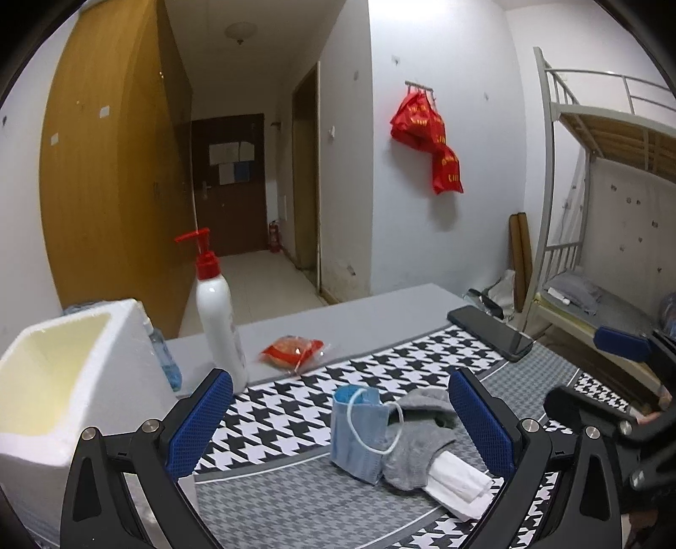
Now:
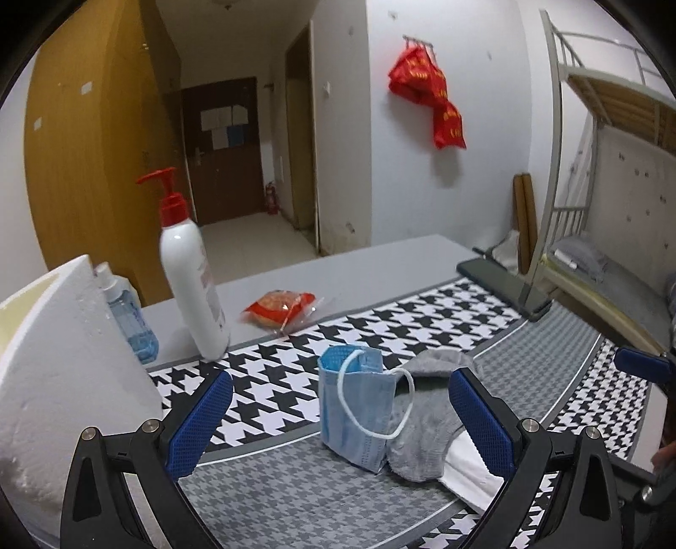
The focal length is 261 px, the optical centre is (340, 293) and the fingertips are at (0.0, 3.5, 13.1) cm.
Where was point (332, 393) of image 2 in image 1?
[342, 419]
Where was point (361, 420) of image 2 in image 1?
[363, 440]
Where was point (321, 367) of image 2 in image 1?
[334, 399]
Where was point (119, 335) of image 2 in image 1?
[160, 369]
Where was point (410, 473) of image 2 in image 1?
[401, 483]
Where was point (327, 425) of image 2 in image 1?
[336, 446]
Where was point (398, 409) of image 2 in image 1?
[391, 434]
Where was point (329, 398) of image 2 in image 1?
[339, 423]
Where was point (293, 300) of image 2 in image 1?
[304, 346]
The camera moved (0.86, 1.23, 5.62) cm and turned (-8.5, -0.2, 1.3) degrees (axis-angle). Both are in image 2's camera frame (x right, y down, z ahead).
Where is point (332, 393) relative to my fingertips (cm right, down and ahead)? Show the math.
Match in image 1: (342, 419)
Lens distortion: too large to triangulate
Depth by eye ≈ 14.0 cm
Right of the camera ≈ -0.4 cm
Down from the camera ≈ 5.6 cm
From the fingertips = (right, down, depth) − fingertips = (-0.4, 5.6, 14.0) − (0.0, 3.5, 13.1) = (-0.4, 2.1, 0.9) cm
Between the fingers? no
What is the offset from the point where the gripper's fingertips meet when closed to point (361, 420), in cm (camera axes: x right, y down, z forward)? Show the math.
Match in image 1: (363, 440)
Lens distortion: too large to triangulate
Depth by eye ≈ 13.6 cm
Right of the camera ≈ 1.2 cm
Down from the camera ≈ 7.2 cm
From the fingertips = (right, down, depth) − fingertips = (1.2, 7.2, 13.6) − (0.0, 3.5, 13.1) = (1.2, 3.7, 0.5) cm
Between the fingers? no
